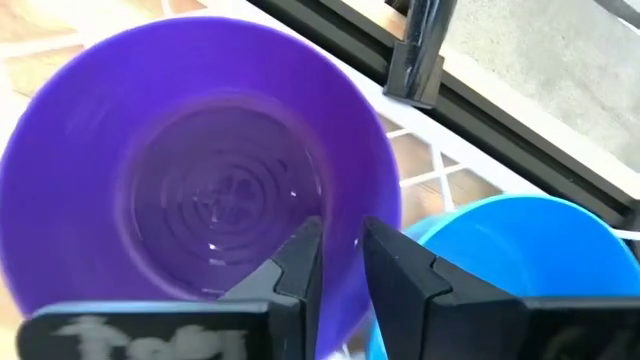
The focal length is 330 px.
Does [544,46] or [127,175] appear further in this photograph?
[544,46]

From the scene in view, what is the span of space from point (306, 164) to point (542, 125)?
0.449 ft

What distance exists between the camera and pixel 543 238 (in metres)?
0.150

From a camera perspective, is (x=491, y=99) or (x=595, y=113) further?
(x=595, y=113)

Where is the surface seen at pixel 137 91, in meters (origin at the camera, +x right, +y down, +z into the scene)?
(-0.062, -0.030, 0.111)

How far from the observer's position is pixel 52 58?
0.137m

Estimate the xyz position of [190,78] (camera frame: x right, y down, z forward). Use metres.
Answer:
(-0.047, -0.037, 0.118)

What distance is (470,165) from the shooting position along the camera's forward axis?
168 millimetres

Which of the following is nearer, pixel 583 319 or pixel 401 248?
pixel 583 319

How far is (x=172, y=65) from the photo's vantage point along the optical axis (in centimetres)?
10.9

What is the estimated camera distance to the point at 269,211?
0.145 meters

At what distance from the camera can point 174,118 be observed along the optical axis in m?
0.130

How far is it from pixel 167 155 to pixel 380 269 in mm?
98

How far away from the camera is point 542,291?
0.524ft

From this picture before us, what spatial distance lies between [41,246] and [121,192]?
0.034 metres

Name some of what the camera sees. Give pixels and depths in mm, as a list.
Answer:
- blue bowl [520,270]: 163 mm
- purple mini bowl [201,180]: 139 mm

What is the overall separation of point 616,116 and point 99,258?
163.1 centimetres

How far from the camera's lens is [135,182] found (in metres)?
0.131
